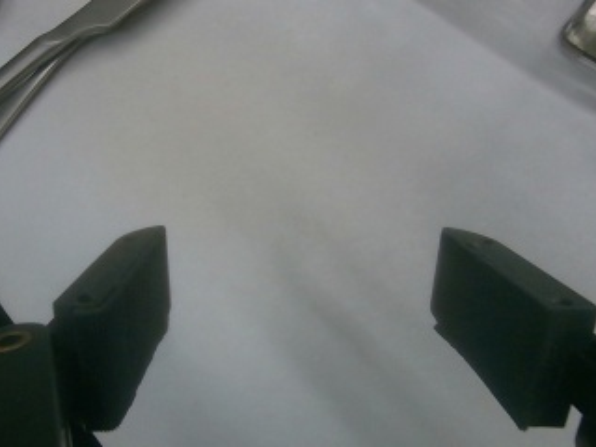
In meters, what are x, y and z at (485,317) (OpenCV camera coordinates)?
(0.037, 0.019, 0.085)

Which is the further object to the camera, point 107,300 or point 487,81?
point 487,81

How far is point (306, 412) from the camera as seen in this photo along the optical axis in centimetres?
15.5

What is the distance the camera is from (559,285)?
0.08 metres

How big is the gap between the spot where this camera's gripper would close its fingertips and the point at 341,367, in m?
0.07

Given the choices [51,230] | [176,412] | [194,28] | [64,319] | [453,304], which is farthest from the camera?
[194,28]

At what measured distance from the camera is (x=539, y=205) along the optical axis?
177mm

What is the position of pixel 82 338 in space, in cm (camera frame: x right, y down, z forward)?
(-3.4, 1.8, 6.1)

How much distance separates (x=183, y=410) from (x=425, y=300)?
105 mm

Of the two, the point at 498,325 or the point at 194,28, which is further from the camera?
the point at 194,28

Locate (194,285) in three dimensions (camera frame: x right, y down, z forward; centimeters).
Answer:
(-4.4, 2.6, 16.8)

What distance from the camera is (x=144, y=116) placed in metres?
0.19

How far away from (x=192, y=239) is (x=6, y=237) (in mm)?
88

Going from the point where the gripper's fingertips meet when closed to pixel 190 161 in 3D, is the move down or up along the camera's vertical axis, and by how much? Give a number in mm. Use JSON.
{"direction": "up", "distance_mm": 35}

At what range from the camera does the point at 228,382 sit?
0.517 ft

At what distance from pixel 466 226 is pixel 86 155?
0.17 metres

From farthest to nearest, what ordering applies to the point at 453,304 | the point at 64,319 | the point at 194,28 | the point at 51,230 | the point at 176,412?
the point at 194,28 → the point at 51,230 → the point at 176,412 → the point at 453,304 → the point at 64,319

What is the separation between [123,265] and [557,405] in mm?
82

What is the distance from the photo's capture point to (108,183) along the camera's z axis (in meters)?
0.18

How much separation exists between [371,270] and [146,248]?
0.352 feet

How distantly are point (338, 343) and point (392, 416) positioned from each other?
0.03m

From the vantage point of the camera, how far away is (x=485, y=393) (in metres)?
0.16

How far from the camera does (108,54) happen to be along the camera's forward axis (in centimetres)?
20.2

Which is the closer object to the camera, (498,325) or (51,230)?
(498,325)

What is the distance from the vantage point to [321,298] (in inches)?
6.57

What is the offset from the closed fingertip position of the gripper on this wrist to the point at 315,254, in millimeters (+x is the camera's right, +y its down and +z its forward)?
(8, 6, 59)

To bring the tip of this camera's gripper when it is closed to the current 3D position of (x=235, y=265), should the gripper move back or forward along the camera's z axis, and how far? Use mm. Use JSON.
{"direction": "forward", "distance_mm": 58}
